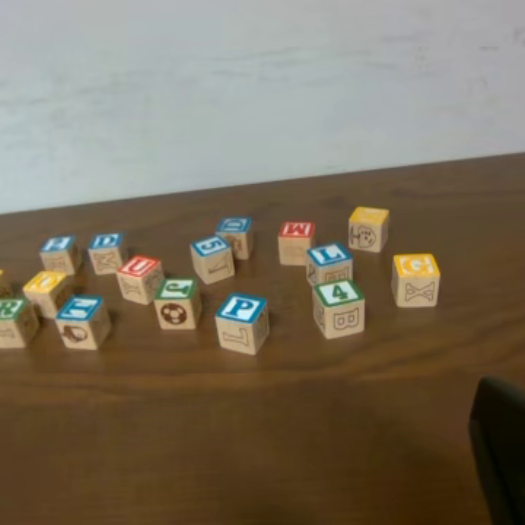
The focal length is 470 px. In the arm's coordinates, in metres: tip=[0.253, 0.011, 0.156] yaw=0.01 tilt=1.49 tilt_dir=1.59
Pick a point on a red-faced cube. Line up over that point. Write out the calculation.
Red-faced cube: at (142, 270)
Where the gripper would land: below the image
Error right in the image ≈ -0.084 m
Error up in the image ≈ 0.290 m
Image right, in the arm's axes = (cos(yaw), sin(yaw)) = (cos(0.01), sin(0.01)) = (1.000, 0.010)
Image up, in the arm's axes = (-sin(yaw), cos(yaw)) = (-0.010, 1.000)
Move = error right × image right + error up × image up = -0.084 × (1.000, 0.010) + 0.290 × (-0.010, 1.000) = (-0.087, 0.289) m
Target = tip + move = (0.253, 0.011) + (-0.087, 0.289) = (0.166, 0.300) m
Length of the move = √((-0.087)² + 0.289²) = 0.302 m
Already lined up (within 0.02 m)? 0.302 ≥ 0.02, so no
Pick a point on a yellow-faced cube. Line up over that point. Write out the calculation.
Yellow-faced cube: at (417, 276)
Where the gripper would land: below the image
Error right in the image ≈ 0.134 m
Error up in the image ≈ 0.239 m
Image right, in the arm's axes = (cos(yaw), sin(yaw)) = (cos(0.01), sin(0.01)) = (1.000, 0.010)
Image up, in the arm's axes = (-sin(yaw), cos(yaw)) = (-0.010, 1.000)
Move = error right × image right + error up × image up = 0.134 × (1.000, 0.010) + 0.239 × (-0.010, 1.000) = (0.132, 0.240) m
Target = tip + move = (0.253, 0.011) + (0.132, 0.240) = (0.385, 0.251) m
Length of the move = √(0.132² + 0.240²) = 0.274 m
Already lined up (within 0.02 m)? 0.274 ≥ 0.02, so no
